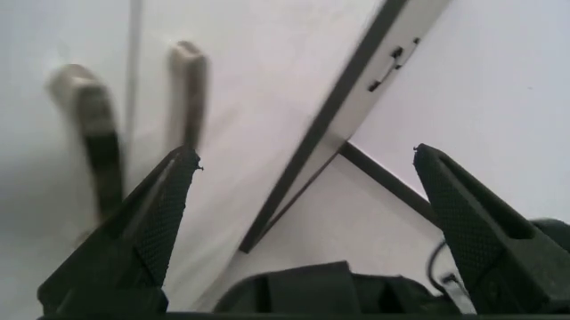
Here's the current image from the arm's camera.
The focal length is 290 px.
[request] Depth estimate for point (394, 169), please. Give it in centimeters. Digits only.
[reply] 119.5
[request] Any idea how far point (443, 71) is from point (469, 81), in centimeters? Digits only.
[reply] 11.0
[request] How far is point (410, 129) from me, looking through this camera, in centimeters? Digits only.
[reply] 112.6
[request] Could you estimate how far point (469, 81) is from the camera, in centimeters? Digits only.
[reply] 101.6
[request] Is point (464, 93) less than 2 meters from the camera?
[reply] Yes.
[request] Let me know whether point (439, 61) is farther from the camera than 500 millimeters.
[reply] Yes.
